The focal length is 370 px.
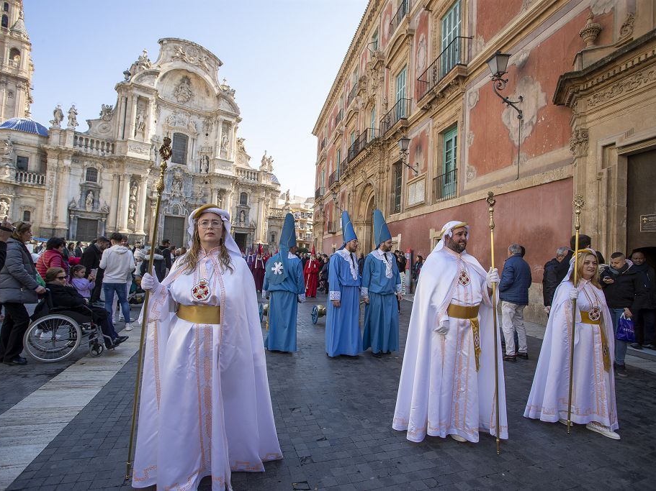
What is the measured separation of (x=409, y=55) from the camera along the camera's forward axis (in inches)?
647

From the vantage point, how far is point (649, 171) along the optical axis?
22.1 feet

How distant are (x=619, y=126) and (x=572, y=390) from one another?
5711 millimetres

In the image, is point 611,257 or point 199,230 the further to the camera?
point 611,257

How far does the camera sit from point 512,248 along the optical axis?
21.0ft

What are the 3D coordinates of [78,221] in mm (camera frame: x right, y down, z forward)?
(-20827, -1976, 30367)

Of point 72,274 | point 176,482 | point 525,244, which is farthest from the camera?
point 525,244

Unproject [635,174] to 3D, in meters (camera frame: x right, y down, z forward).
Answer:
(5.75, -1.33, 6.95)

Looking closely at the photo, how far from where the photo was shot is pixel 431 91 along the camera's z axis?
13.3 metres

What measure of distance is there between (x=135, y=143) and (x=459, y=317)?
35.2 m

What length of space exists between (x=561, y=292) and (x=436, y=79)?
1221 cm

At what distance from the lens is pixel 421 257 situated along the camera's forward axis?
46.1 feet

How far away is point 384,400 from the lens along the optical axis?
4160 millimetres

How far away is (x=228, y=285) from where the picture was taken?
2.56m

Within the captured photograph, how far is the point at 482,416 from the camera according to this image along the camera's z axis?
347cm

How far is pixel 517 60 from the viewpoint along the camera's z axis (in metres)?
9.83

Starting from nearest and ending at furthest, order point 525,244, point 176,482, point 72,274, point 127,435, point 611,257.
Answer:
point 176,482 < point 127,435 < point 611,257 < point 72,274 < point 525,244

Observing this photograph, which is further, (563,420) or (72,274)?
(72,274)

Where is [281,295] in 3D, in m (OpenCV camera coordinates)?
(-0.80, 0.87, 6.36)

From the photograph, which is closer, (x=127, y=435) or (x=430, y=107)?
(x=127, y=435)

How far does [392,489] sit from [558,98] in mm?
8700

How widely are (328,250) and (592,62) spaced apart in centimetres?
2229

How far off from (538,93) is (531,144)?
1.20 metres
